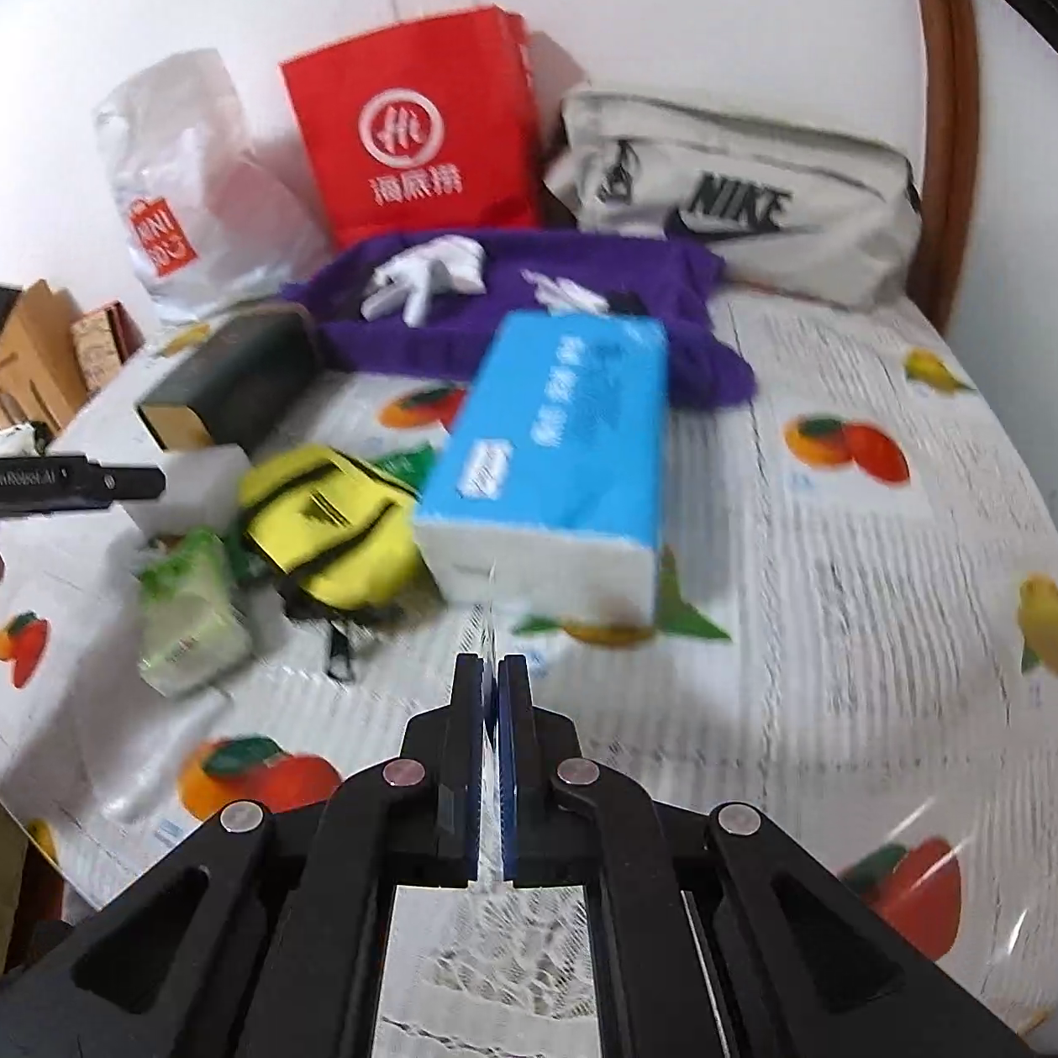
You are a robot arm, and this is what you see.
What gripper opening do I need for the blue tissue pack? Just about 83 mm.
What's the camera depth reading for the grey Nike bag? About 314 mm from the camera.
